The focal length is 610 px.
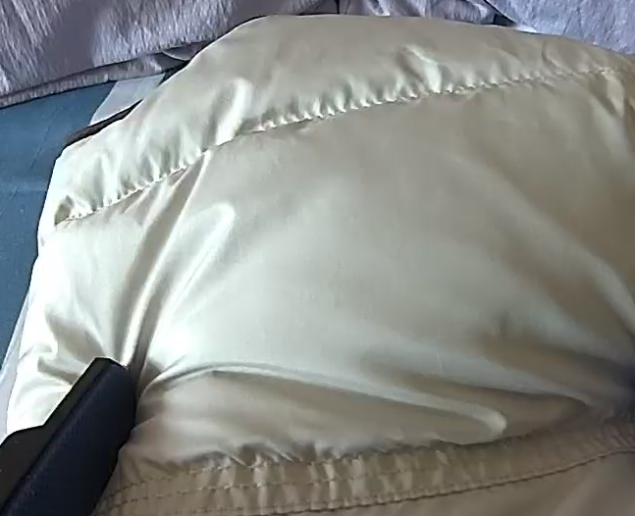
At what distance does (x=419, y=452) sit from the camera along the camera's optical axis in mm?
96

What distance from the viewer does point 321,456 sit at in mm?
97

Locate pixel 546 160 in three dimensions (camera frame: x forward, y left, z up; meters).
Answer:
(0.099, -0.039, 0.016)

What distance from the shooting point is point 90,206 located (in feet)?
0.42

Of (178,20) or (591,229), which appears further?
(178,20)

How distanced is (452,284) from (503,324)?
11 millimetres

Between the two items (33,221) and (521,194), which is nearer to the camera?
(521,194)

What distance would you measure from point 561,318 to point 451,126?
39mm

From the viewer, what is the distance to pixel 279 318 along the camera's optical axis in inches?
4.01

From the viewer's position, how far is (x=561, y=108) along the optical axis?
10.1 cm

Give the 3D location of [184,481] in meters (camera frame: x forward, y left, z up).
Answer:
(0.100, 0.024, -0.039)

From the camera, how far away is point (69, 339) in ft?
0.41

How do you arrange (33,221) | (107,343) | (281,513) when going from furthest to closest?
(33,221), (107,343), (281,513)

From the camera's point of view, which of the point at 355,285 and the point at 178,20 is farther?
the point at 178,20

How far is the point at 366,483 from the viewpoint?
95 mm

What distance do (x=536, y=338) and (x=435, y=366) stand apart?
18 millimetres

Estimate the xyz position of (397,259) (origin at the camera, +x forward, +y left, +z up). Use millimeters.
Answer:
(97, -13, 0)

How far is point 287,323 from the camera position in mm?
101

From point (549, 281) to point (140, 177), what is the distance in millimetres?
82

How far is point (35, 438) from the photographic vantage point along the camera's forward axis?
0.09 meters

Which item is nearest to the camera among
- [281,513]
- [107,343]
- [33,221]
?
[281,513]

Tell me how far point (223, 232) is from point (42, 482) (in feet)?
0.17

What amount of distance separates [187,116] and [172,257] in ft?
0.10
